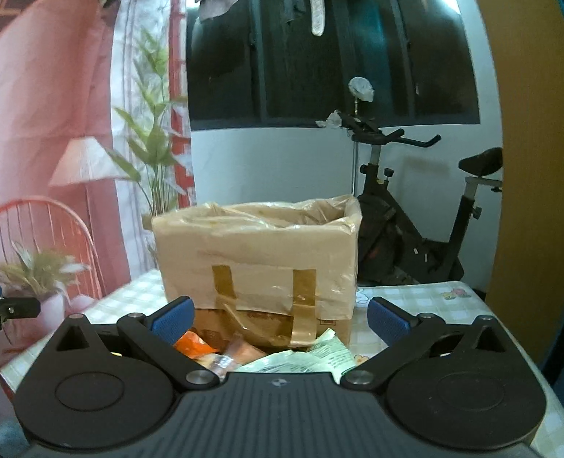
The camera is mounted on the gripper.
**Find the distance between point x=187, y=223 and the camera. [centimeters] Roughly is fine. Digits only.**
36

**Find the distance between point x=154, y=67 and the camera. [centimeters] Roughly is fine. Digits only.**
76

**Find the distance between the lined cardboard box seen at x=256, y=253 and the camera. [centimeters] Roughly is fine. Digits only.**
33

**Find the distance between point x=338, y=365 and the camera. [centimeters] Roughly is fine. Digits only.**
24

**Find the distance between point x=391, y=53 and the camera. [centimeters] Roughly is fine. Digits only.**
154

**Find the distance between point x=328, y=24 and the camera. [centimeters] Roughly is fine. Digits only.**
169

